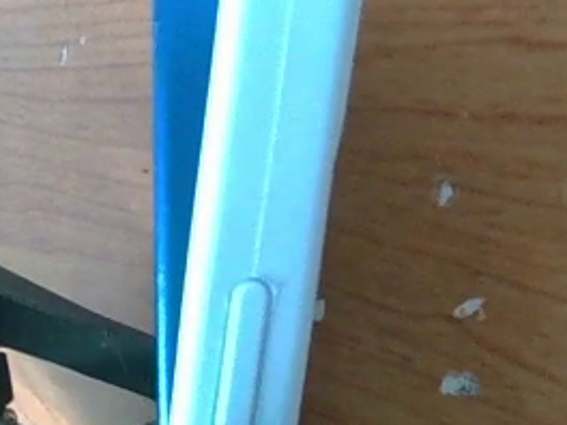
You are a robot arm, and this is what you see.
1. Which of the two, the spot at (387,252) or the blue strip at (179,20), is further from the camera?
The spot at (387,252)
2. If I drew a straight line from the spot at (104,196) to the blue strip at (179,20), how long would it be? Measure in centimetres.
13 cm
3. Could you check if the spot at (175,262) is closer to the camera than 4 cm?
No
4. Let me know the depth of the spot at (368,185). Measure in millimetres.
133 mm
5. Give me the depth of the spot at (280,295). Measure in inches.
3 in
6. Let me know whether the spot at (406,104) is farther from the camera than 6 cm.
Yes
